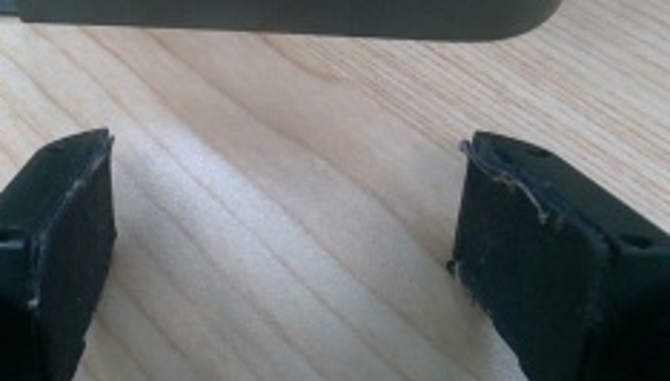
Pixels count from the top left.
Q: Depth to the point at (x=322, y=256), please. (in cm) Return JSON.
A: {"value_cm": 11}
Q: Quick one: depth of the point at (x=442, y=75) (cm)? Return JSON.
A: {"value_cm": 13}
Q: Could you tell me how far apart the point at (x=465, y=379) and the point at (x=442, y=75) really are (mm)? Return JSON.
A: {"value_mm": 59}
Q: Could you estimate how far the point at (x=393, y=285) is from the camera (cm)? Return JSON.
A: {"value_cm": 11}
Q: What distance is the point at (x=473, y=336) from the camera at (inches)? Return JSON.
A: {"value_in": 4}
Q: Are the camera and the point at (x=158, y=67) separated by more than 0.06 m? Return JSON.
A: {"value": true}
